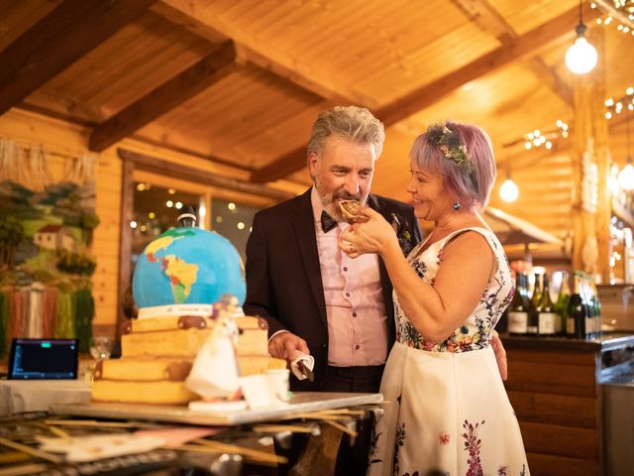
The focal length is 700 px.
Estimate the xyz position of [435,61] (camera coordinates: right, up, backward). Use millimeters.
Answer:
(1376, 2044, -8148)

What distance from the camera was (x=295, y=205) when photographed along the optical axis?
2.50m

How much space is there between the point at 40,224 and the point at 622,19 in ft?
16.4

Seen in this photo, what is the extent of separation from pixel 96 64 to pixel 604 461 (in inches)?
197

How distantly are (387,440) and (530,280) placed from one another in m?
3.25

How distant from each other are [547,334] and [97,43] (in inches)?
145

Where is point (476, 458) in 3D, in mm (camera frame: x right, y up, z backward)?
(431, -593, -1888)

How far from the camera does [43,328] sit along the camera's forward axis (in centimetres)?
608

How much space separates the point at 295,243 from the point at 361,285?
264mm

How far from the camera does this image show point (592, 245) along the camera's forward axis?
25.7ft

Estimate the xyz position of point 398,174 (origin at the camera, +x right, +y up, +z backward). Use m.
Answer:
(1.27, 0.99, -10.85)

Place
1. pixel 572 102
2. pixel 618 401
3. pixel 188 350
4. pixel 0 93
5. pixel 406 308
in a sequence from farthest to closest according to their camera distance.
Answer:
1. pixel 572 102
2. pixel 0 93
3. pixel 618 401
4. pixel 406 308
5. pixel 188 350

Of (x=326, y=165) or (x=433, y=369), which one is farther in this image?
(x=326, y=165)

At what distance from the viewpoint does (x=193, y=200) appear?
8.23 metres

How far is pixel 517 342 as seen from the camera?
423 centimetres

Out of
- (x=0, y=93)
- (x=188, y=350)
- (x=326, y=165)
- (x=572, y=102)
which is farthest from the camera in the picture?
(x=572, y=102)

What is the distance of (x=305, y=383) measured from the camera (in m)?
2.30

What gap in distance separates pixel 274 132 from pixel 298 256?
6130 millimetres

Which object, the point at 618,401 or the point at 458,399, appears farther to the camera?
the point at 618,401

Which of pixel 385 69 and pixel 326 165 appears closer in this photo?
pixel 326 165

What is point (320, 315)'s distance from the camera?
2260mm

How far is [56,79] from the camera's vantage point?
617 centimetres

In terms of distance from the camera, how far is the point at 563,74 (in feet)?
34.3
